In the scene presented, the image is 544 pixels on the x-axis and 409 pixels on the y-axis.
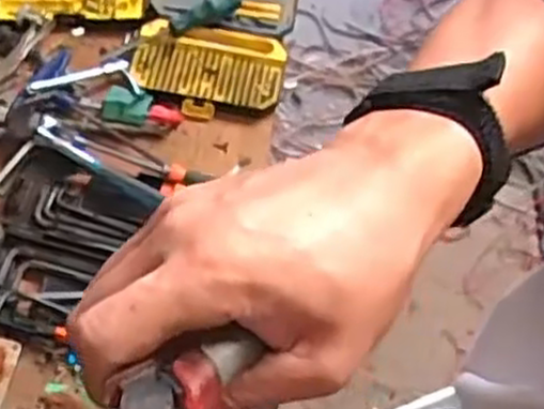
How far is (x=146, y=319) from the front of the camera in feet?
0.793

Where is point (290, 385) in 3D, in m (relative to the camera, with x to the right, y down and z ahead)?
(0.004, 0.056, 0.263)

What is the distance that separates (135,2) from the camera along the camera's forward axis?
1.054m

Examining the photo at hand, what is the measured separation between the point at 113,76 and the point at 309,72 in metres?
1.070

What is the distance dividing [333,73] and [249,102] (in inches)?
40.88

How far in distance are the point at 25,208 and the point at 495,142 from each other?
666 mm

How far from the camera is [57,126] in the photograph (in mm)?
942

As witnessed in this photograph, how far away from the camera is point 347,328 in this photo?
0.856 ft

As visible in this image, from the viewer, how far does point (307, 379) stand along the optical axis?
262 mm

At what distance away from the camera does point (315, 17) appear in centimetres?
213.9

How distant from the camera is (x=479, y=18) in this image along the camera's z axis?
1.280ft

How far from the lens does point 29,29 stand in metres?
0.994

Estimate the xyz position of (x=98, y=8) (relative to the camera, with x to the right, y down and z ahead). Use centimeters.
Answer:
(-22.9, -25.8, 104.8)

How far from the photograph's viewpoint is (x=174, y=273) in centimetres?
24.8

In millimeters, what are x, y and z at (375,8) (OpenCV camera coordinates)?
(261, -516, 2174)
